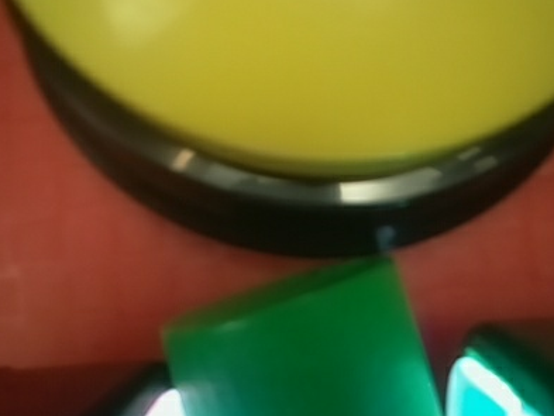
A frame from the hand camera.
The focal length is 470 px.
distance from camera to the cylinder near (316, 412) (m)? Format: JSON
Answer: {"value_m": 0.049}
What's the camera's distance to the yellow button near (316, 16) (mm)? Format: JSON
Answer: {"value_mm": 41}
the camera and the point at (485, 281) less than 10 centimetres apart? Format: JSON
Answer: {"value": true}
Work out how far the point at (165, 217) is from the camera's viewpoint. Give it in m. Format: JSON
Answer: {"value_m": 0.070}
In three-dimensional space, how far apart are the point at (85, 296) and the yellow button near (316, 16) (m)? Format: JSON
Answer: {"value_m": 0.053}
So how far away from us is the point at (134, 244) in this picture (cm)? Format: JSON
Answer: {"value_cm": 7.2}
